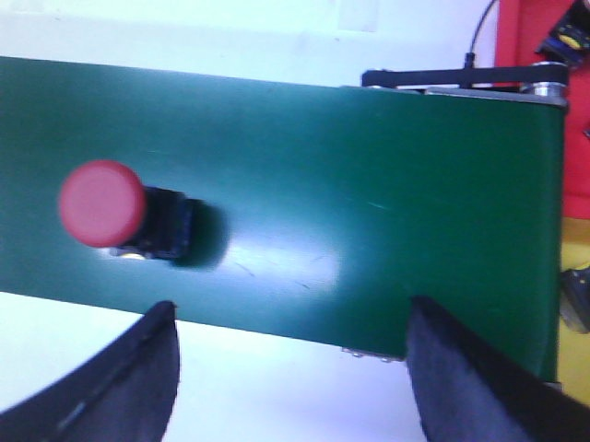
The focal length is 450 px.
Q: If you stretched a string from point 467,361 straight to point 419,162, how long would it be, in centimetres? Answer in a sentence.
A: A straight line from point 467,361 to point 419,162 would be 18.7 cm long.
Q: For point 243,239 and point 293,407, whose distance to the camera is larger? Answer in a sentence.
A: Out of point 243,239 and point 293,407, the one further from the camera is point 293,407.
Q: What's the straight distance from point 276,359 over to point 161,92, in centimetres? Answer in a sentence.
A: Measured point to point, point 276,359 and point 161,92 are 19.3 cm apart.
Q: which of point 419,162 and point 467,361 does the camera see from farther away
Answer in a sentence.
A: Of the pair point 419,162 and point 467,361, the one farther out is point 419,162.
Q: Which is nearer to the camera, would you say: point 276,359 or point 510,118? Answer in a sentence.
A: Of point 276,359 and point 510,118, the camera is closer to point 510,118.
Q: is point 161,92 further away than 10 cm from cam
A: Yes.
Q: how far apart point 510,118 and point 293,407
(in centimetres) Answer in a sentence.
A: The real-world distance between point 510,118 and point 293,407 is approximately 22.8 cm.
